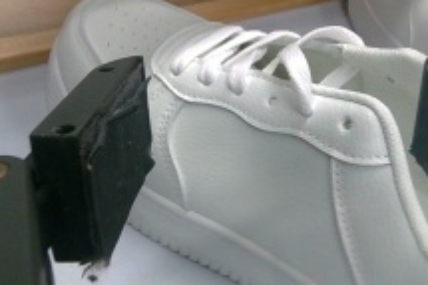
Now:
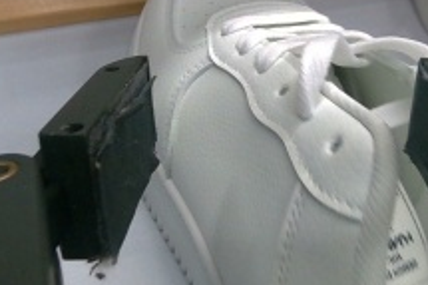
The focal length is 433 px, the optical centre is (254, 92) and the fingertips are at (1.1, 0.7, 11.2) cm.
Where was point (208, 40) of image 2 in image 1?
[165, 83]
